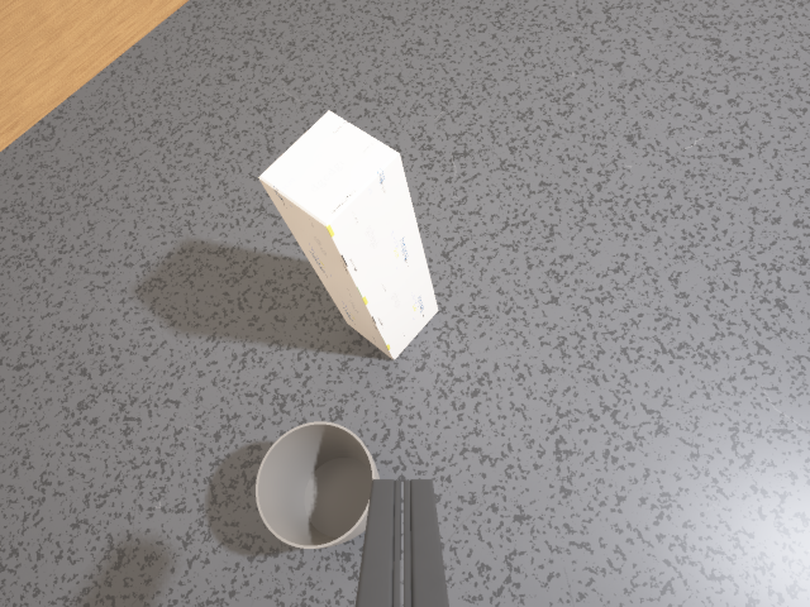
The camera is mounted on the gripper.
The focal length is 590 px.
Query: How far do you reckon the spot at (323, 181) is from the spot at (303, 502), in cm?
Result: 16.4 centimetres
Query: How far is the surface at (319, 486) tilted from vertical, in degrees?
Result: 90°
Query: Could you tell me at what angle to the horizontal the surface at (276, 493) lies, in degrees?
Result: 83°
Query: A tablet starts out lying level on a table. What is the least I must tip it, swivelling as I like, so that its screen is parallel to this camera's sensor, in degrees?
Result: 27°
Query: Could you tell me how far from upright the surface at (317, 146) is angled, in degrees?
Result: 90°
